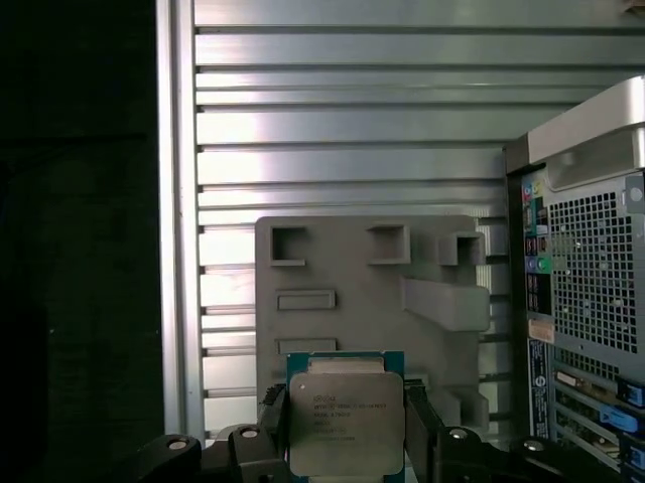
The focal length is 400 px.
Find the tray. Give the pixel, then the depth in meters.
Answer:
[352, 273], 0.388 meters

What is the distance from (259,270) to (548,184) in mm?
272

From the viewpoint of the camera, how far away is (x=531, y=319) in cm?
37.7

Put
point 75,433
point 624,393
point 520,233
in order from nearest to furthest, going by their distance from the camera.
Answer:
point 624,393 → point 520,233 → point 75,433

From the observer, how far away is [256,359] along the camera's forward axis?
38.0 centimetres

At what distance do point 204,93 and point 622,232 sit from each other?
37.3 cm

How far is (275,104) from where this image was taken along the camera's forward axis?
39.6 cm

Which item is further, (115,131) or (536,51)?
(115,131)

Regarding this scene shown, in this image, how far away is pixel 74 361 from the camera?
1.173 m

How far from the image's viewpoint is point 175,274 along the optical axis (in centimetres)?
38.4

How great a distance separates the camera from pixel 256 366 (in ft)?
1.246

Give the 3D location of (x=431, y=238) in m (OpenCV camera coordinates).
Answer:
(0.109, -0.008, 0.394)

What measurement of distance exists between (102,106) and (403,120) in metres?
1.102

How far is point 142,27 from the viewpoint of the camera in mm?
1180

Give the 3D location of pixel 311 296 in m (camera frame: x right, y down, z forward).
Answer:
(-0.009, 0.046, 0.375)

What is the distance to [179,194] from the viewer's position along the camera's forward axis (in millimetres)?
388

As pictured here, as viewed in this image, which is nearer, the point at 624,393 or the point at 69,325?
the point at 624,393

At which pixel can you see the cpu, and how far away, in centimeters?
(346,424), 14.8 centimeters

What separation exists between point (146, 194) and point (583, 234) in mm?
1145
